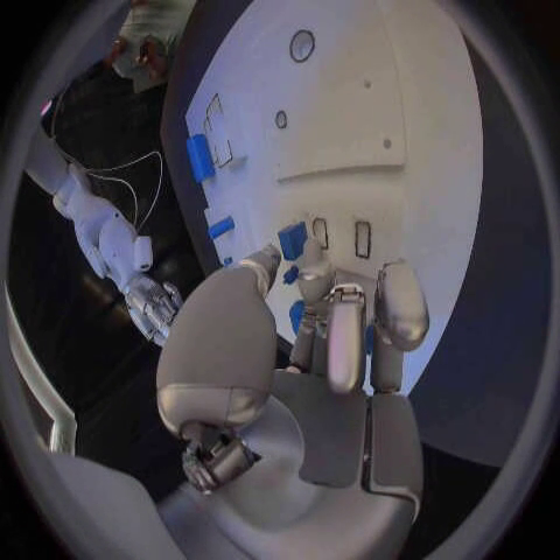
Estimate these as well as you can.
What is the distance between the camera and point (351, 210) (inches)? 4.2 inches, roughly.
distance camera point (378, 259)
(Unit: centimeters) Roughly 10.8 centimeters.
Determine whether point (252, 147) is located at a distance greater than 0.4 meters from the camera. no
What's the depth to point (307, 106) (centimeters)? Around 8.9 centimeters.
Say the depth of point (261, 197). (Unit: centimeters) Depth: 17.6 centimeters.
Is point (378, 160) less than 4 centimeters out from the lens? no
